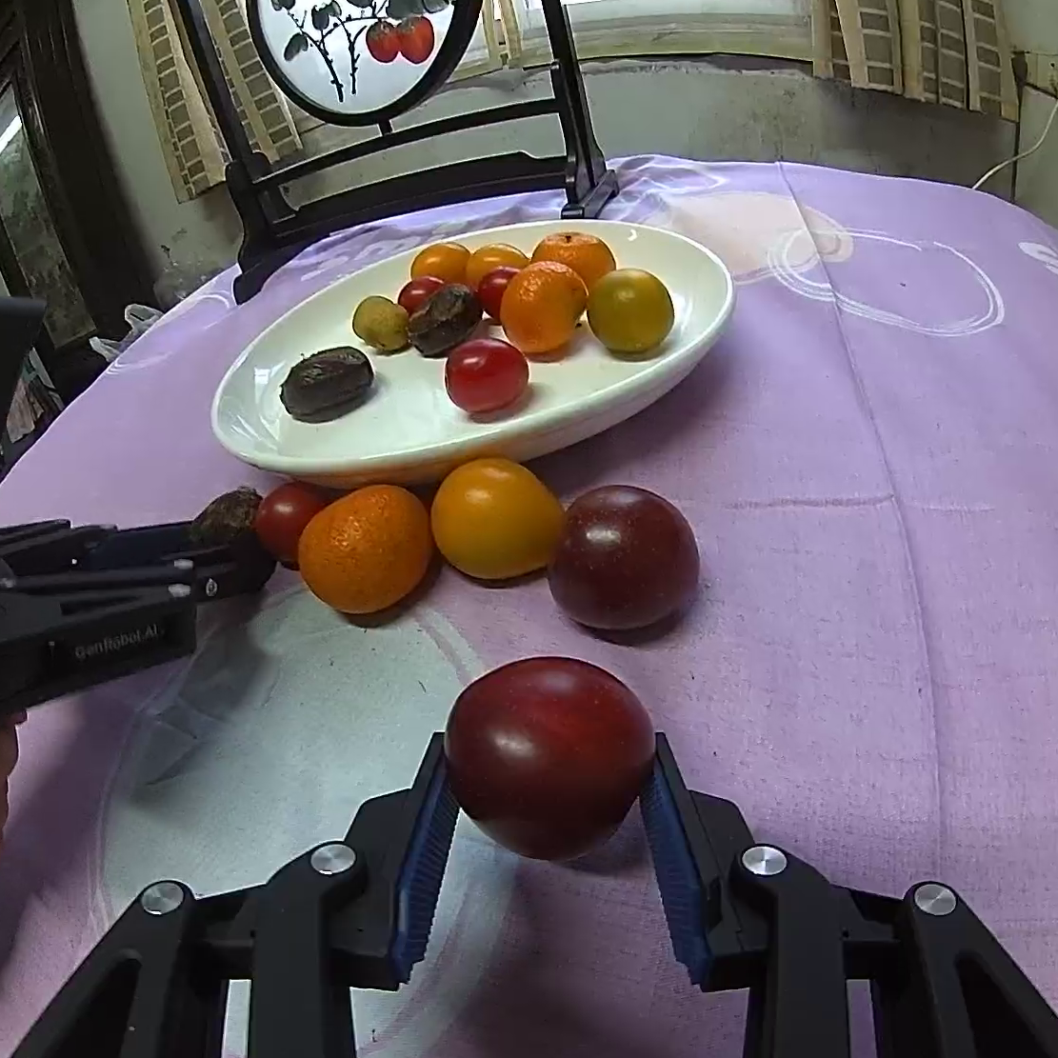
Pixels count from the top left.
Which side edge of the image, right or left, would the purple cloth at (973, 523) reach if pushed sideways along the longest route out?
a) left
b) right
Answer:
a) left
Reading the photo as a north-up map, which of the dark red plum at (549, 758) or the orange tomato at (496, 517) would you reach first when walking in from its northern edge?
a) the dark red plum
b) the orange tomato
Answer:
b) the orange tomato
